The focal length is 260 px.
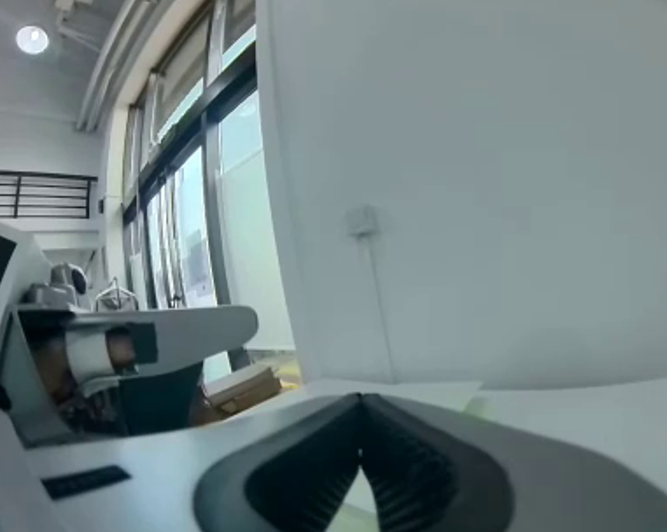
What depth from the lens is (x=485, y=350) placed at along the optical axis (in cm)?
59.0

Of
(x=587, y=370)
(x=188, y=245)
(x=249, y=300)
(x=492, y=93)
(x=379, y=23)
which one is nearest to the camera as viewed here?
(x=587, y=370)

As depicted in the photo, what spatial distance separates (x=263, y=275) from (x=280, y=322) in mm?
306

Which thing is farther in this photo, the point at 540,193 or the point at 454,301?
the point at 454,301

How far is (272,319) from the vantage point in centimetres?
156.9

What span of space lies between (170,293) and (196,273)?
1.650 ft

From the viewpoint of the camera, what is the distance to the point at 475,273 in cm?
60.5

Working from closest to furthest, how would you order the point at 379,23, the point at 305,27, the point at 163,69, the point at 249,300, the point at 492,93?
the point at 492,93 → the point at 379,23 → the point at 305,27 → the point at 249,300 → the point at 163,69

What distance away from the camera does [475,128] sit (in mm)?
578

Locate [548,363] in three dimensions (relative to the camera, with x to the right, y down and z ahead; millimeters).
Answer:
(514, 240, 492)

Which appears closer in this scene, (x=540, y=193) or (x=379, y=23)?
(x=540, y=193)

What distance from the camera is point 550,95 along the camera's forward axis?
0.452 meters

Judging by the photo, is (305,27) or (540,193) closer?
(540,193)

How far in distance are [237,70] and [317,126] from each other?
1.336 m

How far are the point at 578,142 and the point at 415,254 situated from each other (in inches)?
20.07

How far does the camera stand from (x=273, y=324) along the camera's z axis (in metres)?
1.561

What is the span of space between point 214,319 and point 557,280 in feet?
2.213

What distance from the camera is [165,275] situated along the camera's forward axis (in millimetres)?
2334

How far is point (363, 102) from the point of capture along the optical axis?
772 millimetres

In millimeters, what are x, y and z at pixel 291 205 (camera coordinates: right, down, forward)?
(-158, -224, 968)

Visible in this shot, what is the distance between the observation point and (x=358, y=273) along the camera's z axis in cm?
81.3

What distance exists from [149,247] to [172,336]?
3.262 meters

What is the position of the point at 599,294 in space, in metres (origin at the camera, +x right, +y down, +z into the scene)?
(0.600, 0.068, 0.422)
